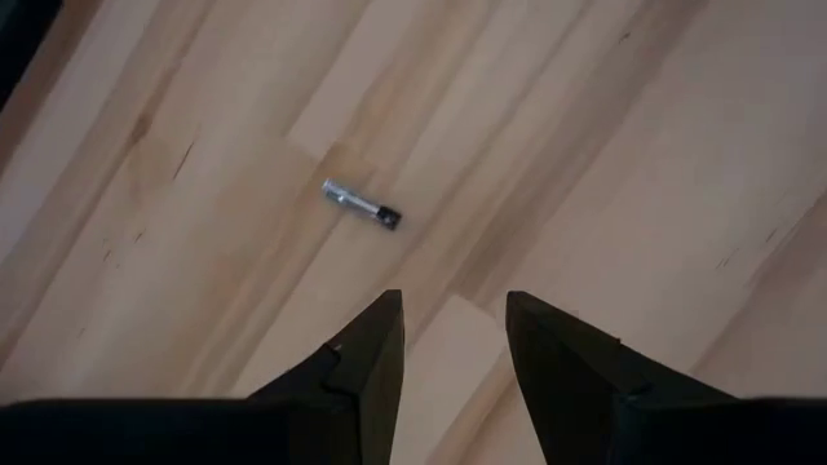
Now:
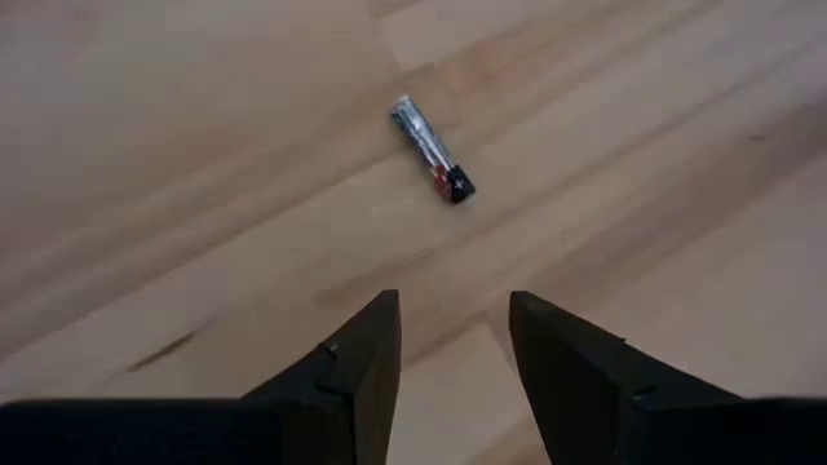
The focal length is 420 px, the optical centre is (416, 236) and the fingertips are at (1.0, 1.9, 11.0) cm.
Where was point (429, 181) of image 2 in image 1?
[372, 222]
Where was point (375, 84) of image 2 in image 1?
[305, 180]
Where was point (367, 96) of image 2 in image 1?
[305, 190]
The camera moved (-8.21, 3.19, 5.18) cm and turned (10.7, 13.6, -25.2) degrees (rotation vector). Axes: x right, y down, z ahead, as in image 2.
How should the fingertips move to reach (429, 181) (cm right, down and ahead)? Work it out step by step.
In image 1: (372, 222)
Lens distortion: small
Without the rotation = (372, 222) rotated by (-10.7, -13.6, 25.2) degrees = (262, 259)
Parallax in x = 262 - 429 = -167 px
Pixels from centre = 262 - 416 = -154 px
Depth = (focal length × move right - pixels from centre × move ahead) / parallax = (420 × (-8.21) - (-154) × 5.18) / (-167) = (-3448.2 - (-797.72)) / (-167) = -2650.48 / (-167) = 15.9 cm
Right of the camera = (x - centre x) × depth / focal length = (429 - 416) × 15.9 / 420 = 0.5 cm
Down from the camera = (y - centre y) × depth / focal length = (181 - 236) × 15.9 / 420 = -2.1 cm
From the fingertips = (right, down, depth) - fingertips = (0.5, -2.1, 15.9) - (1.0, 1.9, 11.0) = (-0.5, -4.0, 4.9) cm
Between the fingers? no
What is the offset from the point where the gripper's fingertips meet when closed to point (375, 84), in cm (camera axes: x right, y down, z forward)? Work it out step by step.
In image 1: (305, 180)
Lens distortion: small
Without the rotation = (305, 180) rotated by (-10.7, -13.6, 25.2) degrees = (216, 188)
Parallax in x = 216 - 375 = -159 px
Pixels from centre = 216 - 416 = -200 px
Depth = (focal length × move right - pixels from centre × move ahead) / parallax = (420 × (-8.21) - (-200) × 5.18) / (-159) = (-3448.2 - (-1036)) / (-159) = -2412.2 / (-159) = 15.2 cm
Right of the camera = (x - centre x) × depth / focal length = (375 - 416) × 15.2 / 420 = -1.5 cm
Down from the camera = (y - centre y) × depth / focal length = (84 - 236) × 15.2 / 420 = -5.5 cm
From the fingertips = (right, down, depth) - fingertips = (-1.5, -5.5, 15.2) - (1.0, 1.9, 11.0) = (-2.5, -7.4, 4.2) cm
Between the fingers? no
